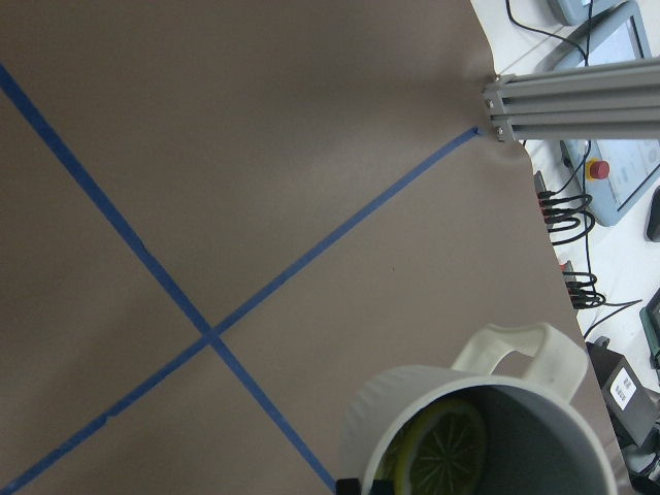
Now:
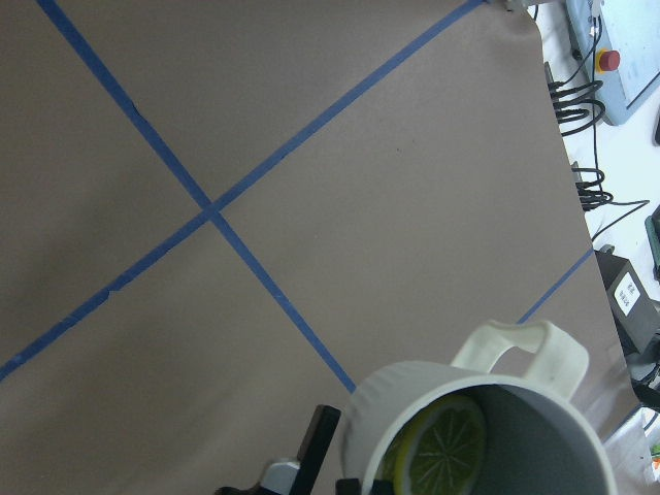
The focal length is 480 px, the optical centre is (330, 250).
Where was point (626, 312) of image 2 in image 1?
[622, 407]
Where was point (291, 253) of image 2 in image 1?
[287, 371]
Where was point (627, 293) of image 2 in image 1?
[623, 388]
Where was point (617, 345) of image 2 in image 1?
[614, 442]
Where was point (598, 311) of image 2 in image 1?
[593, 412]
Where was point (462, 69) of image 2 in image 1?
[456, 194]
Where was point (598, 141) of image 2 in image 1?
[591, 240]
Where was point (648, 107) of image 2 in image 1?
[639, 207]
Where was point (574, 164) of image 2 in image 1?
[567, 266]
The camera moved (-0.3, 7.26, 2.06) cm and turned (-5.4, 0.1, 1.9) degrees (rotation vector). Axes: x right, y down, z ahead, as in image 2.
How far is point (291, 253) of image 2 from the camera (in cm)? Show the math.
Same point in image 1: (287, 371)
Lens distortion: small
Without the rotation = (287, 371) rotated by (5.4, -0.1, -1.9) degrees = (290, 325)
Parallax in y = 325 − 253 = 72 px
Pixels from centre = 325 − 250 = 75 px
Depth = (focal length × move down − pixels from centre × move ahead) / parallax = (480 × 7.26 − 75 × 2.06) / 72 = (3484.8 − 154.5) / 72 = 3330.3 / 72 = 46.3 cm
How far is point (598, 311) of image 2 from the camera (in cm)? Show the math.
Same point in image 1: (593, 412)
Lens distortion: small
Without the rotation = (593, 412) rotated by (5.4, -0.1, -1.9) degrees = (590, 354)
Parallax in y = 354 − 311 = 43 px
Pixels from centre = 354 − 250 = 104 px
Depth = (focal length × move down − pixels from centre × move ahead) / parallax = (480 × 7.26 − 104 × 2.06) / 43 = (3484.8 − 214.24) / 43 = 3270.56 / 43 = 76.1 cm
